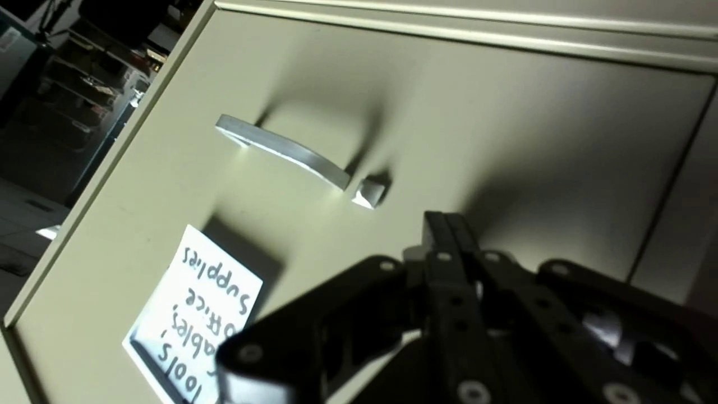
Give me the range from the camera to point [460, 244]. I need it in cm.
Approximately 14.3 centimetres

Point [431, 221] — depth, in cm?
Approximately 16.3 centimetres

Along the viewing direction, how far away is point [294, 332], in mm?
Approximately 96 millimetres

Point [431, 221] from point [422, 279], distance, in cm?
Approximately 4.6 centimetres

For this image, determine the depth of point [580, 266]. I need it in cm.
Approximately 12.1 centimetres

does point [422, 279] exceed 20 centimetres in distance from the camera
No

